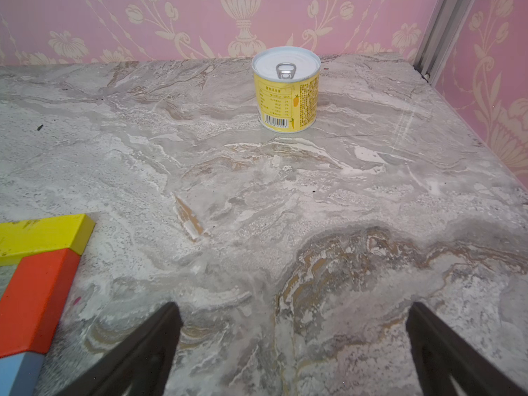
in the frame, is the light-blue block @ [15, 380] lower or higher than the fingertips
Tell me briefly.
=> The light-blue block @ [15, 380] is lower in the frame.
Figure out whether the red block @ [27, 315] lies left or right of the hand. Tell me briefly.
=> Going by the photo, left.
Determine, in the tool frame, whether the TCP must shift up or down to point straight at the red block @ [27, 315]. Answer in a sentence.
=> For pointing at the red block @ [27, 315], the required vertical shift in the gripper frame is down.
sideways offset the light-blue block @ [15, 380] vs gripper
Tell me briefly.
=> Roughly 5.7 inches left for the light-blue block @ [15, 380].
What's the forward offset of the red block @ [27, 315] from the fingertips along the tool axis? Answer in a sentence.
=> It's 1.1 inches.
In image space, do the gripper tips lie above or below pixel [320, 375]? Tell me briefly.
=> In the camera image, the gripper tips are above pixel [320, 375].
